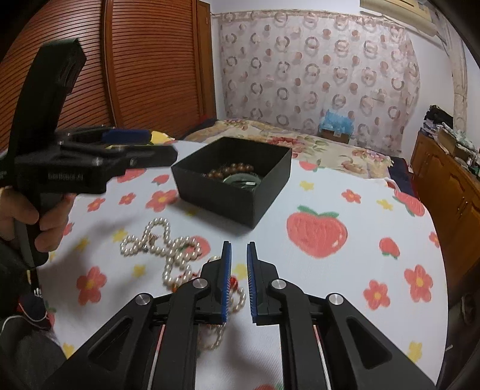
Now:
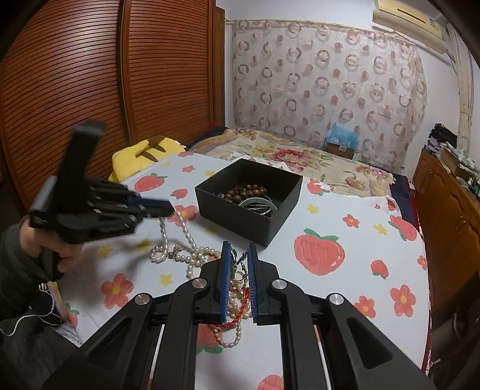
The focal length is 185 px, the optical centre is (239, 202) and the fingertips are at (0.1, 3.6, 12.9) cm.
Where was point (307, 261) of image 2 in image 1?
[302, 242]
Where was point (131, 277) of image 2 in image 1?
[105, 269]
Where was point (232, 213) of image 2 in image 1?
[213, 191]
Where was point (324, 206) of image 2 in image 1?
[319, 182]
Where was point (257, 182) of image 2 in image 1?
[243, 161]
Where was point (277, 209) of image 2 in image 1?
[262, 181]
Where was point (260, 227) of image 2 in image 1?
[245, 204]
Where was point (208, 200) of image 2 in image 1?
[188, 179]
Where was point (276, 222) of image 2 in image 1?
[261, 197]
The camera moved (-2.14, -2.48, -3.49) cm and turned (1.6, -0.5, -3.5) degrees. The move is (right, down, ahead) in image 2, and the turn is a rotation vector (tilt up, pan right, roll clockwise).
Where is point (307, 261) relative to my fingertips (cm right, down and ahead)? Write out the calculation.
In image 1: (302, 242)
Lens distortion: too large to triangulate
Depth: about 23.1 cm
Right of the camera: about 9.2 cm
Down from the camera: about 8.0 cm
Offset = (right, down, depth) - fingertips = (9.2, 8.0, 23.1) - (0.1, 3.6, 12.9) = (9.1, 4.4, 10.2) cm
Between the fingers? no
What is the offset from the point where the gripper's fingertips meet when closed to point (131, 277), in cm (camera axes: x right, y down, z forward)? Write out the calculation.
In image 1: (105, 269)
Lens distortion: too large to triangulate
Depth: about 20.8 cm
Right of the camera: about -14.7 cm
Down from the camera: about 10.2 cm
Offset = (right, down, depth) - fingertips = (-14.7, 10.2, 20.8) - (0.1, 3.6, 12.9) = (-14.8, 6.6, 7.9) cm
Between the fingers? no
